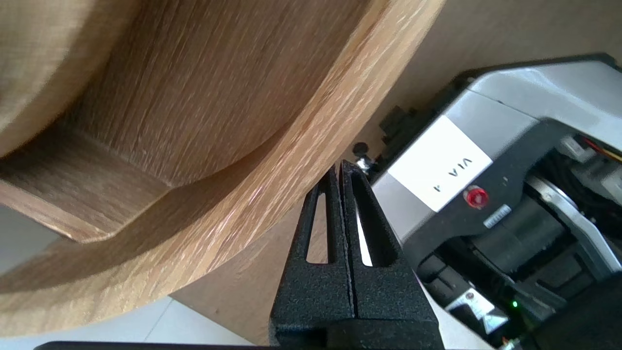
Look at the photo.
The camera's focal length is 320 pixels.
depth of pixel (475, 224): 45.8 cm
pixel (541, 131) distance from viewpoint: 40.6 cm
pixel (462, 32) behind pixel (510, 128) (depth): 17.6 cm
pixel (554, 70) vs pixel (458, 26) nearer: pixel (554, 70)
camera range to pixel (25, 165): 16.1 cm
